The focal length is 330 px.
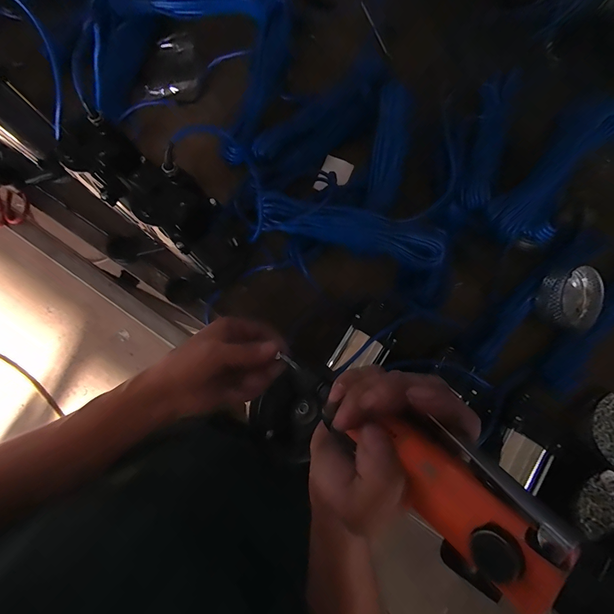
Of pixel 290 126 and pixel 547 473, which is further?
pixel 290 126

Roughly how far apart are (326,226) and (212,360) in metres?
0.371

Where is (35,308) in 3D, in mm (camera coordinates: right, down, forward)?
(-1495, 6, 1821)

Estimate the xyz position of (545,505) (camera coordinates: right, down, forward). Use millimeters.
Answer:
(366, 305, 507)

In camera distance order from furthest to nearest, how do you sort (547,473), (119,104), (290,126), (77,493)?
(119,104) → (290,126) → (547,473) → (77,493)

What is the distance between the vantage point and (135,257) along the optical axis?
0.638 m

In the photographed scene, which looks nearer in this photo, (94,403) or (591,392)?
(94,403)

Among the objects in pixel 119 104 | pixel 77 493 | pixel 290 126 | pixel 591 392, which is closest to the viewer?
pixel 77 493

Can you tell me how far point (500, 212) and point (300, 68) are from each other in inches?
22.16

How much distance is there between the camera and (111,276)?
0.777 metres

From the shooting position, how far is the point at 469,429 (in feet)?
0.584

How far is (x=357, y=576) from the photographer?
251 millimetres

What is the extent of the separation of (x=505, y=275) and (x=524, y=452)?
1.031 feet

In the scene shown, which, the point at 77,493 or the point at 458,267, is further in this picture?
the point at 458,267

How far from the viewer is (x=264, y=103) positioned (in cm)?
68.9

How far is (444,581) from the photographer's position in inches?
49.57

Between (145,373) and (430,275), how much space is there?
50.3 centimetres

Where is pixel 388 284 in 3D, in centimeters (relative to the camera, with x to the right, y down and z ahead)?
(15.2, -4.2, 61.9)

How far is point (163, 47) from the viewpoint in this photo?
78.5 centimetres

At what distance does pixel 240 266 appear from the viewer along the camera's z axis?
618mm

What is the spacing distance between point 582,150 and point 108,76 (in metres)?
1.016

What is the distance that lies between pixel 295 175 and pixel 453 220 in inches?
12.39

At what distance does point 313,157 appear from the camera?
2.239 feet
